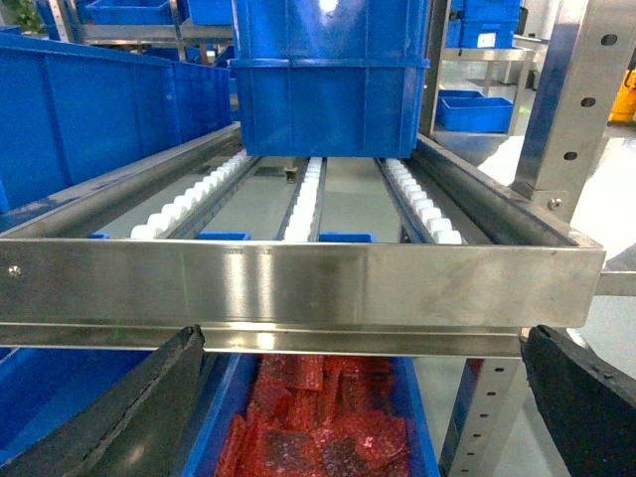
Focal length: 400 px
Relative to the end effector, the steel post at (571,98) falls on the right.
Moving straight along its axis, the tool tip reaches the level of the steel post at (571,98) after 11.3 inches.
